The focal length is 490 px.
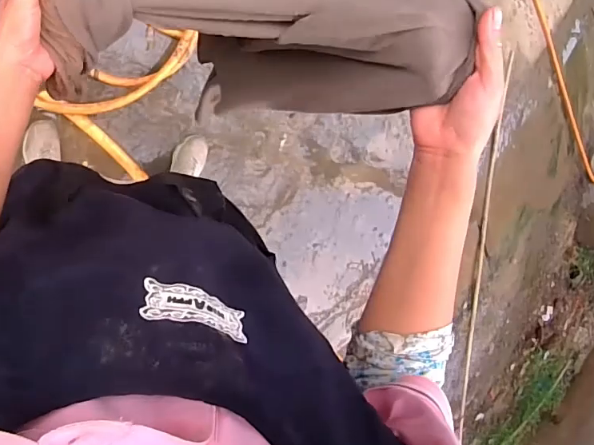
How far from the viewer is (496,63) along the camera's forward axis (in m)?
0.331

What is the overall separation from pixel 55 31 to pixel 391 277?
1.193 feet

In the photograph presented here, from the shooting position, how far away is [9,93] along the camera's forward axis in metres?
0.340

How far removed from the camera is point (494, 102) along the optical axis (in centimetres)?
34.0

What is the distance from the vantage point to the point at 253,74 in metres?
0.512

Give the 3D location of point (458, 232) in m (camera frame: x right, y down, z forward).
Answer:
(0.135, 0.010, 0.389)

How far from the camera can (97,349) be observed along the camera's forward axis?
8.45 inches

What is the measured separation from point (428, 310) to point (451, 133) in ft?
0.474

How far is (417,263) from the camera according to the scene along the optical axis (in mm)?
398

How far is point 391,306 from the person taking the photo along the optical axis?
1.363 ft

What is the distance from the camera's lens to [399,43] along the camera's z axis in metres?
0.341

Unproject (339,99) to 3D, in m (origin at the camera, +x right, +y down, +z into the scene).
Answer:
(0.042, -0.109, 0.438)

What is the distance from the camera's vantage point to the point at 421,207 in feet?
1.267

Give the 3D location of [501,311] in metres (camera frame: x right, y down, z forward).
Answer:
(1.140, 0.480, 2.489)
